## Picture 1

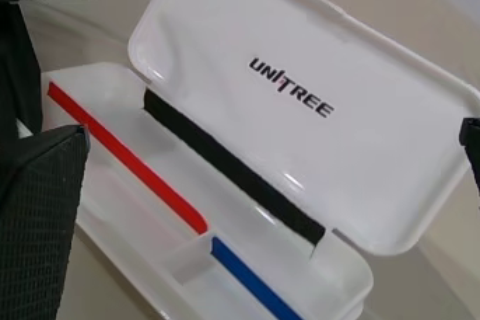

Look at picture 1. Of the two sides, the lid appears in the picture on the right.
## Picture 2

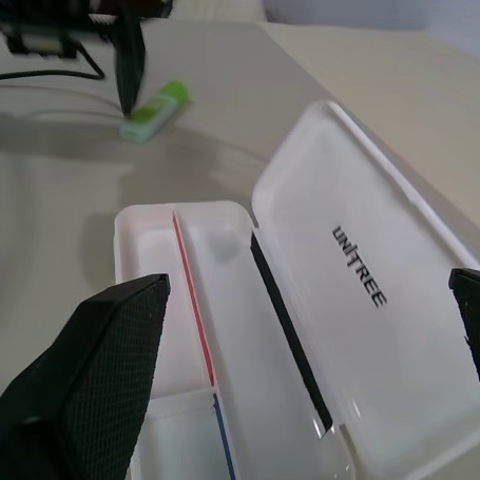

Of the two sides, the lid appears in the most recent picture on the right.
